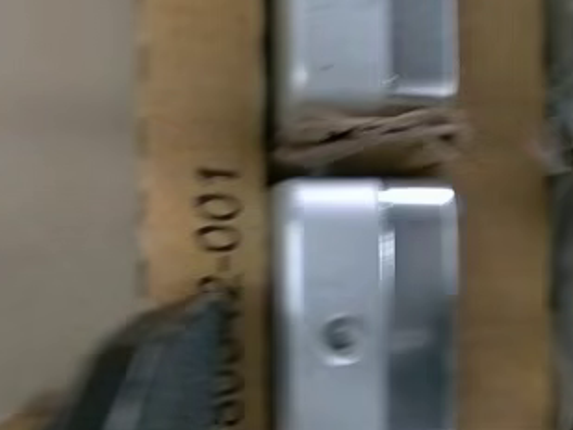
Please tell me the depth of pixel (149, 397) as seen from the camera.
about 7.1 centimeters
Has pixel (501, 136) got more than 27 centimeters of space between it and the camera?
no
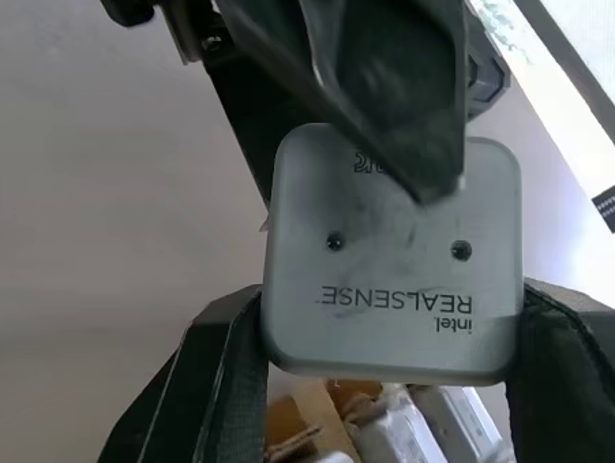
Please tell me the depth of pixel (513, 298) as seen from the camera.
about 8.8 centimeters
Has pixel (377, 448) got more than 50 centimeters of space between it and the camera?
no
